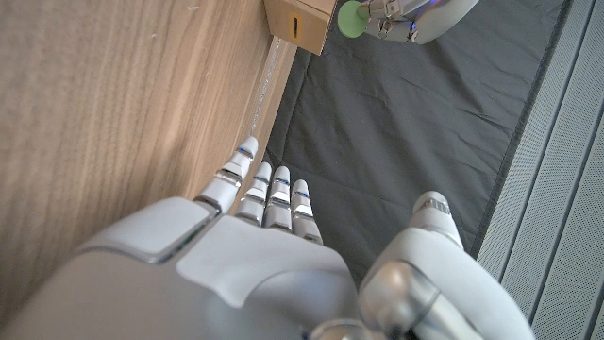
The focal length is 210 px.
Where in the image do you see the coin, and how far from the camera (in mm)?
(351, 15), 300 mm

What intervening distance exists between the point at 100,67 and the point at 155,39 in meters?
0.039

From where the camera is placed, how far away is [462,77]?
2.352 ft

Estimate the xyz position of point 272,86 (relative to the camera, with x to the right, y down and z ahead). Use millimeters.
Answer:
(-78, -197, 491)

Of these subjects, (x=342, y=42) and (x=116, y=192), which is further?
(x=342, y=42)

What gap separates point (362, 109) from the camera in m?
0.702

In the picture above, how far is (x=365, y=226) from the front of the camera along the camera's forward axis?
72.7 cm

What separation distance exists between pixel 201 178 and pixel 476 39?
3.100ft

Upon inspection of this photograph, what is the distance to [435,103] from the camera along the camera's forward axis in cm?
71.6

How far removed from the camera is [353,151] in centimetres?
70.8

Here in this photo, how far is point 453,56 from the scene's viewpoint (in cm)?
71.1

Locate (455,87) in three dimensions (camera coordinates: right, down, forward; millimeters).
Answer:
(511, -285, 717)

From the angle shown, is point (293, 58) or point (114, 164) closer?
point (114, 164)

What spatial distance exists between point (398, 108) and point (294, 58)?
1.240 ft

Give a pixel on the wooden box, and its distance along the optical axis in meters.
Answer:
(297, 22), 0.290 meters

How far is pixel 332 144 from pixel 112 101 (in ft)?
2.049

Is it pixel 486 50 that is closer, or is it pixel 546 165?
pixel 486 50

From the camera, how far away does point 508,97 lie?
28.72 inches

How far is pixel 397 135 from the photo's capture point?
28.12 inches
